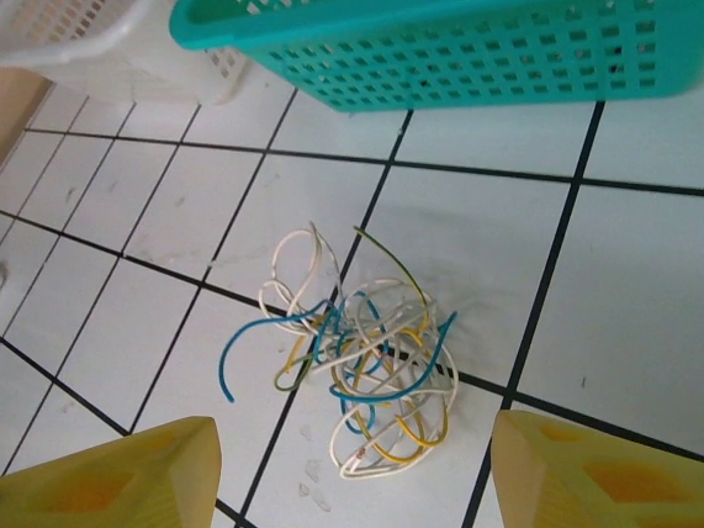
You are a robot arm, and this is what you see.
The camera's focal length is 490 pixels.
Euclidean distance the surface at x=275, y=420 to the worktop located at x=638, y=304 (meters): 0.17
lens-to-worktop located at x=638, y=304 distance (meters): 0.19
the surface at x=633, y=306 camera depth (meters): 0.19
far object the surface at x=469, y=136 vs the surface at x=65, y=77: surface at x=65, y=77
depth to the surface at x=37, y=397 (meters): 0.35
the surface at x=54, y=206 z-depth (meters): 0.45
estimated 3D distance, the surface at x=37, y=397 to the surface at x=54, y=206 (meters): 0.19
